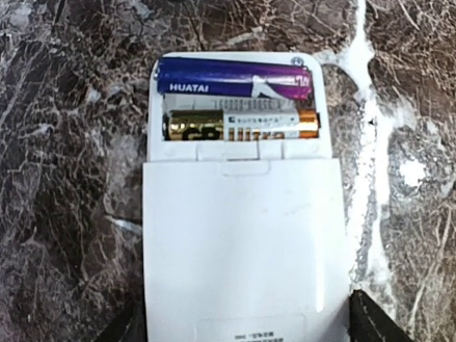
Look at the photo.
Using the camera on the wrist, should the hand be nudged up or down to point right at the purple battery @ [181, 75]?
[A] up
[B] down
[A] up
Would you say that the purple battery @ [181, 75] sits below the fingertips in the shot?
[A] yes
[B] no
[B] no
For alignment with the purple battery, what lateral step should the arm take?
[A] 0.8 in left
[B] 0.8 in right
[A] 0.8 in left
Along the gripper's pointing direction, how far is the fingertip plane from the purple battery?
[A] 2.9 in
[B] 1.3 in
[B] 1.3 in
